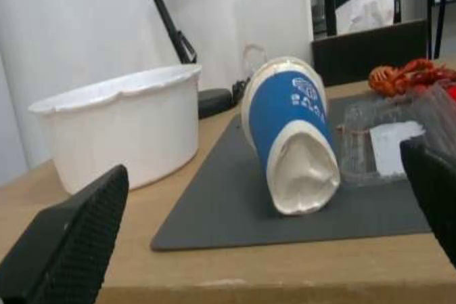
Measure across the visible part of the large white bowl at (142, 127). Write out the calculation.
Actual size ≈ 18.2 cm
Opposite edges: (52, 152), (197, 113)
Size in pixels = √((197 - 52)² + (152 - 113)²) = 150 px
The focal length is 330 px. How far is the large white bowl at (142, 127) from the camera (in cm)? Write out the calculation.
Distance = focal length · actual size / size in pixels = 330 · 18.2 / 150 = 40.0 cm
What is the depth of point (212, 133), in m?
0.571
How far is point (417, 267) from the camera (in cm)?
19.9
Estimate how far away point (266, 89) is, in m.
0.322
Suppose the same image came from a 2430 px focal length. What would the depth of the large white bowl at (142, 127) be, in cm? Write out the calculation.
Distance = focal length · actual size / size in pixels = 2430 · 18.2 / 150 = 294.8 cm
